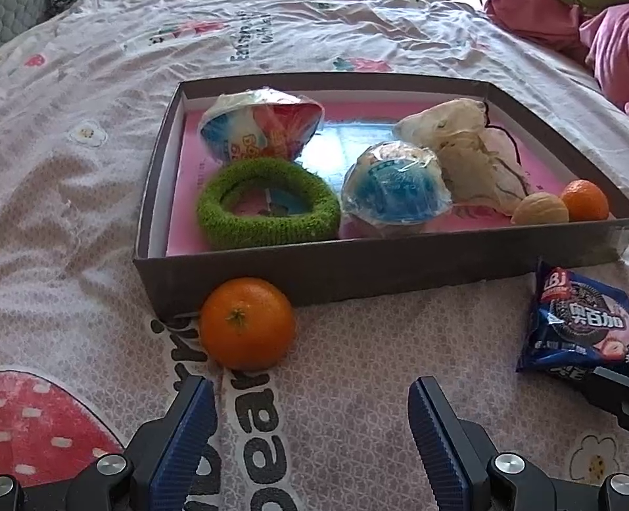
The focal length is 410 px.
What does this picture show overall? A robot gripper reaches over a printed bedsheet with an orange fruit, a blue snack packet and a shallow box holding a green ring, wrapped items and other small objects.
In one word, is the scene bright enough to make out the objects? Yes
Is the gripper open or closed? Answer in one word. Open
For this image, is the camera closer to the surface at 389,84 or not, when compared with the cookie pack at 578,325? No
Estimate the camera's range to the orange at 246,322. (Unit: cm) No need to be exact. 15
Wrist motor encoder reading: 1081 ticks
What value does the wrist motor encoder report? The wrist motor encoder reports 1081 ticks.
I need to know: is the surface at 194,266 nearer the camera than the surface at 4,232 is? Yes
